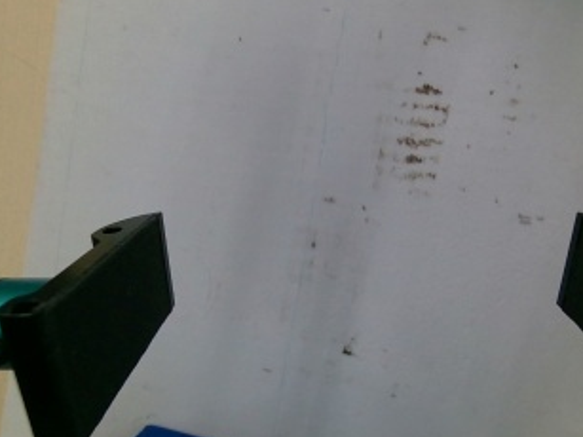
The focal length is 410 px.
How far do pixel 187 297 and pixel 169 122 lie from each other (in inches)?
4.79

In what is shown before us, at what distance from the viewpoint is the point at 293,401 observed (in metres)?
0.285

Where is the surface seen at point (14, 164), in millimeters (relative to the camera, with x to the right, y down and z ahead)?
(-213, -42, 337)

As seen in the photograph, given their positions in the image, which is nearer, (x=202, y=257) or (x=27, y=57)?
(x=202, y=257)

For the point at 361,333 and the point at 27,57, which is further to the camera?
the point at 27,57

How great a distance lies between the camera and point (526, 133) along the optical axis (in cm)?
24.6

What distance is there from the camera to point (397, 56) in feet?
0.851

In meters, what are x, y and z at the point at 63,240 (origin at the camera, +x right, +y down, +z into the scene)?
(-0.163, 0.016, 0.312)

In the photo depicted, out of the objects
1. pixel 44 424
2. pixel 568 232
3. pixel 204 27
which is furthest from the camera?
pixel 204 27

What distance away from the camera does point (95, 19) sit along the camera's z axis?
29.9cm

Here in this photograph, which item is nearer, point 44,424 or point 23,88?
point 44,424

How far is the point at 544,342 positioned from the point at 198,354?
232 millimetres

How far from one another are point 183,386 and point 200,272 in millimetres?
83

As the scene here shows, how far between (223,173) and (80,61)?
5.12 inches

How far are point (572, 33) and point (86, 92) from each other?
0.324m

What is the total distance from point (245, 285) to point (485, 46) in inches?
8.68

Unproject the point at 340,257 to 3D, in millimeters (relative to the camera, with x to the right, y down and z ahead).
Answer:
(33, 26, 273)

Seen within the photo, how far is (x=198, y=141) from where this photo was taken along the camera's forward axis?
0.288m

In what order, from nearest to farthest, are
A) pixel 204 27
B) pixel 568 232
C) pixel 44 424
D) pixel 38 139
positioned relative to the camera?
pixel 44 424 < pixel 568 232 < pixel 204 27 < pixel 38 139

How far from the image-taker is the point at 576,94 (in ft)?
0.785

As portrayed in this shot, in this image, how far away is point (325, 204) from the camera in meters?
0.273

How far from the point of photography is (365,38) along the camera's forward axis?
263mm

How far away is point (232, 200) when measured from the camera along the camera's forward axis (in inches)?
11.25
